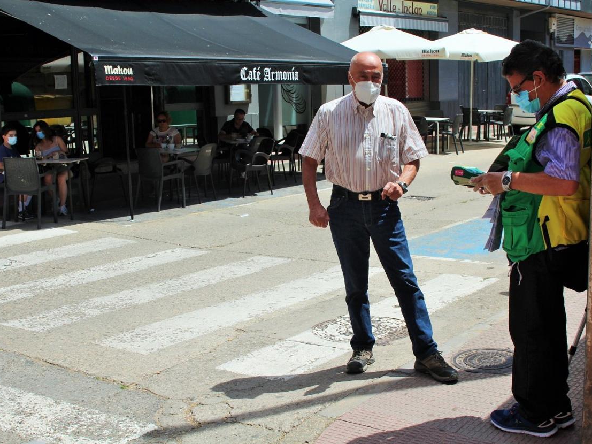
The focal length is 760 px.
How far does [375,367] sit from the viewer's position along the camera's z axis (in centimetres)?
524

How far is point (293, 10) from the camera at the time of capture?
64.7ft

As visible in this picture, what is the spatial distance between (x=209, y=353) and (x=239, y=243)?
4.16m

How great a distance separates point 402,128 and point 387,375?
160 cm

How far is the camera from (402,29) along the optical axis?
24683 millimetres

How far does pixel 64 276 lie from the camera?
8.33 meters

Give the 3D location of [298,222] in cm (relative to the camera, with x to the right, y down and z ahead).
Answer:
(3, 0, 1123)

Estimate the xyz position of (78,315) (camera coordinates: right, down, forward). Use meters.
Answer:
(-1.95, 0.84, 6.85)

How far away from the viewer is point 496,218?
13.4ft

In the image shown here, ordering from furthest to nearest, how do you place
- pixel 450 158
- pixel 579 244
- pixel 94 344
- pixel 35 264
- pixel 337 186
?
pixel 450 158, pixel 35 264, pixel 94 344, pixel 337 186, pixel 579 244

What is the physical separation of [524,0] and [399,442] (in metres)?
28.1

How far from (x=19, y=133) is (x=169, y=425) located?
11.1m

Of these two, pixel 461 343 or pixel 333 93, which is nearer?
pixel 461 343

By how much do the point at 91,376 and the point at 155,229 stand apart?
580cm

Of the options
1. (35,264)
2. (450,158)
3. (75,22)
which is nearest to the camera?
(35,264)

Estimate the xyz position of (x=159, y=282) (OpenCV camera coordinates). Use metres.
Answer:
(-1.43, 0.63, 7.99)

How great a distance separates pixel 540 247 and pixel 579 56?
37.3 metres

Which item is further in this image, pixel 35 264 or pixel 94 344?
pixel 35 264

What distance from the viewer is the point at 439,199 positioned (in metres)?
12.8

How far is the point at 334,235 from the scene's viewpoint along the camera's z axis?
16.2 ft

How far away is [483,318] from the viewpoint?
635cm

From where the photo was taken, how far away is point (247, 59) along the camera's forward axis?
13263 millimetres
